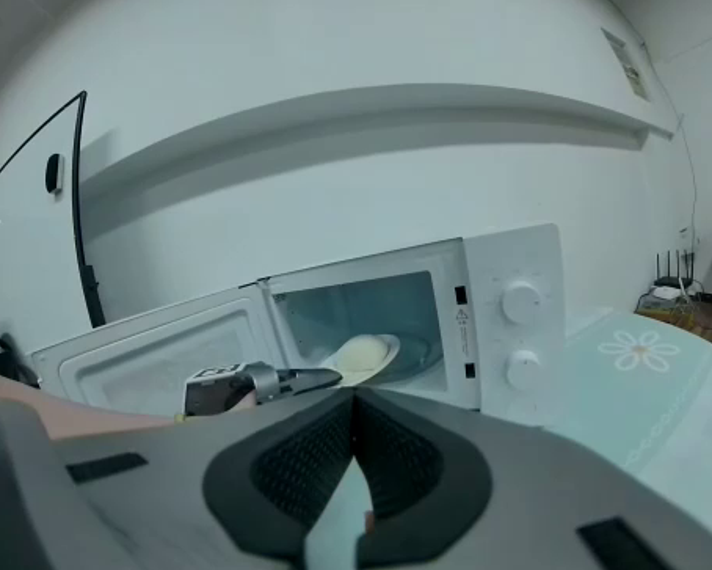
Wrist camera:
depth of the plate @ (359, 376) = 15.0 in
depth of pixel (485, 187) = 32.1 in
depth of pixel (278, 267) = 29.9 in
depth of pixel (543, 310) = 7.9 in
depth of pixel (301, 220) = 29.5 in
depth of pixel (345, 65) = 21.5 in
